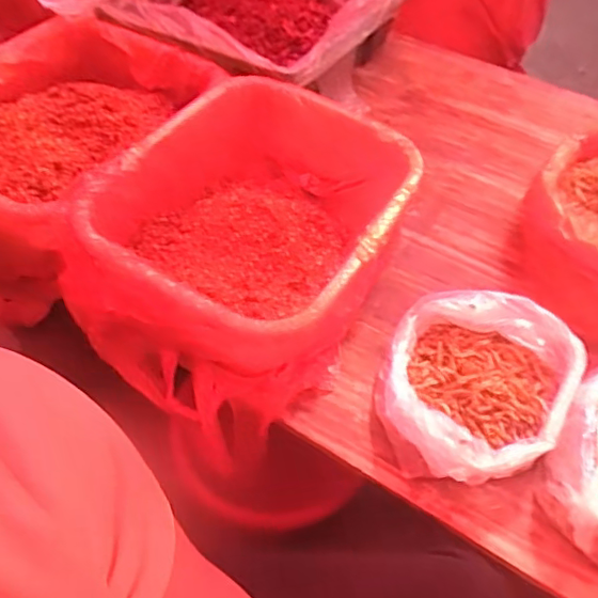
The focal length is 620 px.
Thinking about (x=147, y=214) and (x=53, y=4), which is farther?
(x=53, y=4)

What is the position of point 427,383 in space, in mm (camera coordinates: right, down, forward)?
(142, 94, 689)

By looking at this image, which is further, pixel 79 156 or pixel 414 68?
pixel 414 68

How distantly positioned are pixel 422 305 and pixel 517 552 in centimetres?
28.2

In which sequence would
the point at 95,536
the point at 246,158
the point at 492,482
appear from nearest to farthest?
the point at 95,536, the point at 492,482, the point at 246,158

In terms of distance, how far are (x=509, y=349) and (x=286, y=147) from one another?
0.404 m

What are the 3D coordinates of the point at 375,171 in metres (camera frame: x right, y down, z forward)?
(0.103, -0.171, 0.837)

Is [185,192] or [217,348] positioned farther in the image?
[185,192]

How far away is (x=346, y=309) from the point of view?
0.660 meters

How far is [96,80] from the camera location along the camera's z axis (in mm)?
953

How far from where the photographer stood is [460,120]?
43.01 inches

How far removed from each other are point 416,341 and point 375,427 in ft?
0.371

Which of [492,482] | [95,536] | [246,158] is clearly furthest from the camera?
[246,158]

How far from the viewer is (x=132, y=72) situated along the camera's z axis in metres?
0.950

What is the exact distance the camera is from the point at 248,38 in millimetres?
1060

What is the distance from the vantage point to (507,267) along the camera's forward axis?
857mm

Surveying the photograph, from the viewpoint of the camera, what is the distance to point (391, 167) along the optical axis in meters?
0.825

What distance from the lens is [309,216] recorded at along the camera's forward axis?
2.789 feet

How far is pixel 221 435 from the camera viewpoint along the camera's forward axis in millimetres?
724

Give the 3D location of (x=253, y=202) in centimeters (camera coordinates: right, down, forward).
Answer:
(-6.0, -12.7, 81.8)

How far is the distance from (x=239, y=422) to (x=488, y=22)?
996 mm

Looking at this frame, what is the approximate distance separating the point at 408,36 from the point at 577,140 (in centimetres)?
53.2

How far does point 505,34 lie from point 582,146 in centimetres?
56.6
